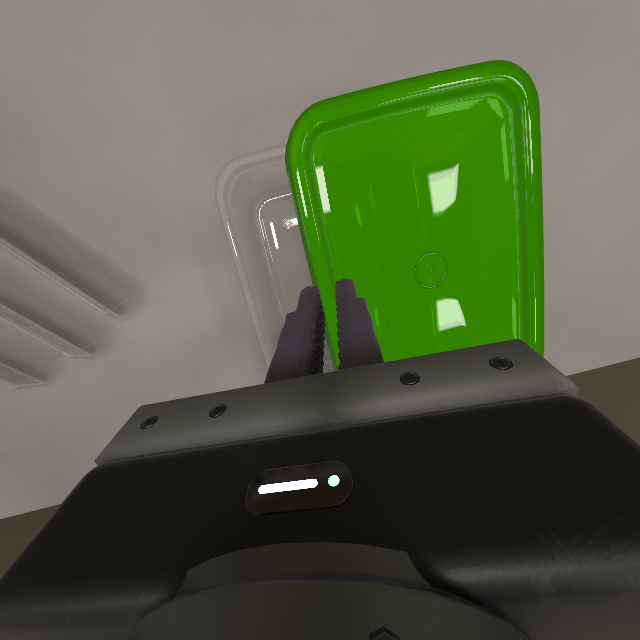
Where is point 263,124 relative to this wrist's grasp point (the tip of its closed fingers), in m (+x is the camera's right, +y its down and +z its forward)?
(-0.058, -0.165, 0.068)

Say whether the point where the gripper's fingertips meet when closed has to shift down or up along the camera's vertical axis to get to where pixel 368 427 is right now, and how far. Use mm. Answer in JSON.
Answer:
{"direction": "down", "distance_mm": 36}

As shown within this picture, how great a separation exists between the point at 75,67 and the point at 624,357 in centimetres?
64.7

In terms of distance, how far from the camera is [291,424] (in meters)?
0.063

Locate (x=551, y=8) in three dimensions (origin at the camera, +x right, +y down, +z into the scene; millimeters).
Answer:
(205, -276, 246)

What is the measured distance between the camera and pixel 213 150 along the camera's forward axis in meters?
0.255

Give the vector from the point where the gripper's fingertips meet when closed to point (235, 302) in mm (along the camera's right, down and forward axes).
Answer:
(-96, -5, 107)

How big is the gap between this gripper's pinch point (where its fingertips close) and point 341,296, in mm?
33

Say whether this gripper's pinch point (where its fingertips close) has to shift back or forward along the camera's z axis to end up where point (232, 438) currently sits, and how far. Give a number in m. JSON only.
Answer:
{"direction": "back", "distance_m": 0.121}

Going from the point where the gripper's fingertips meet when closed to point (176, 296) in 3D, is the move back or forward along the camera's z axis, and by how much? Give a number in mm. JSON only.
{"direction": "forward", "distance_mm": 101}

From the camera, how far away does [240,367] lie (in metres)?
0.311

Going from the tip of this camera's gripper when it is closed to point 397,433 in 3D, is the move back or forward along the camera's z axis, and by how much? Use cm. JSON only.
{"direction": "back", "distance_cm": 13.2}

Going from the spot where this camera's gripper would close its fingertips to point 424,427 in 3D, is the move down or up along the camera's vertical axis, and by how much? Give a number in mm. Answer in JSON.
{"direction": "down", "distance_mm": 34}

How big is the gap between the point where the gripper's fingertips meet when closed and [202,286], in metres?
0.164

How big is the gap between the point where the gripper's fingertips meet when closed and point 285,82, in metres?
0.210

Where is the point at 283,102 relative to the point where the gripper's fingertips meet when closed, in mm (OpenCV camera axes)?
(-40, -182, 65)

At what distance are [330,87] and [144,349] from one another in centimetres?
31.6

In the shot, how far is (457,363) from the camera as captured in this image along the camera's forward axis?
0.068 meters

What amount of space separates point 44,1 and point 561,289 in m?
0.548

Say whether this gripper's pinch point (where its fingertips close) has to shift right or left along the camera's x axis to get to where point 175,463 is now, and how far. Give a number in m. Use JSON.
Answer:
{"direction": "left", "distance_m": 0.038}
